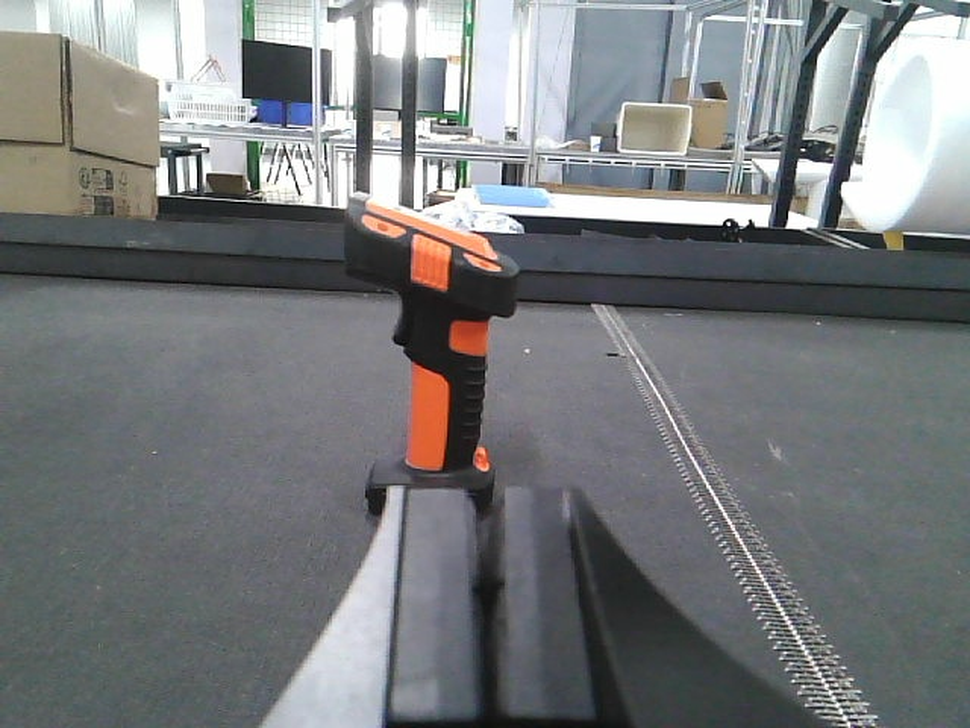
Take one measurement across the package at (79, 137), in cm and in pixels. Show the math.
True size ≈ 21.0 cm
Endpoints: (79, 44), (79, 214)
Size in pixels = 214 - 44 = 170 px
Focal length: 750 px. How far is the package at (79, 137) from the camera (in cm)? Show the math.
Distance from the camera = focal length · true size / size in pixels = 750 · 21.0 / 170 = 92.6 cm
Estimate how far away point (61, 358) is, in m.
0.684
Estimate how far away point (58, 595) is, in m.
0.366
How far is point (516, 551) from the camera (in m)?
0.098
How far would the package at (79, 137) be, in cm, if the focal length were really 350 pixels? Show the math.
Distance from the camera = focal length · true size / size in pixels = 350 · 21.0 / 170 = 43.2 cm
